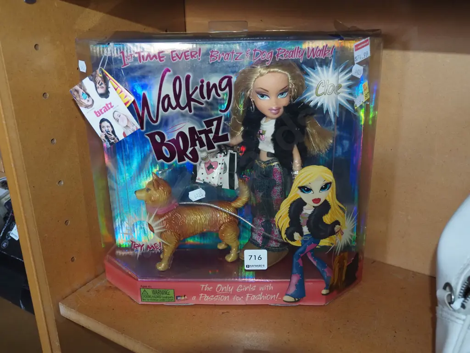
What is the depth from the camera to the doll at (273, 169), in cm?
53.5
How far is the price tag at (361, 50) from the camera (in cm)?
46.3
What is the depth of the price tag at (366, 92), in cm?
48.6
